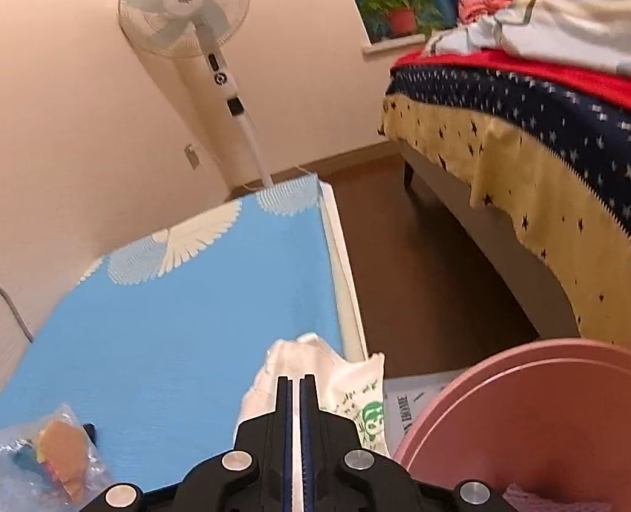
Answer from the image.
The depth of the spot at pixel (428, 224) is 41.8 inches.
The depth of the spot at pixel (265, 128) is 59.1 inches.
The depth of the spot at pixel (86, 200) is 26.0 inches.
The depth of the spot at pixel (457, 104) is 21.0 inches.
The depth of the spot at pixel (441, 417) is 9.2 inches.
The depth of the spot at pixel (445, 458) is 9.6 inches.
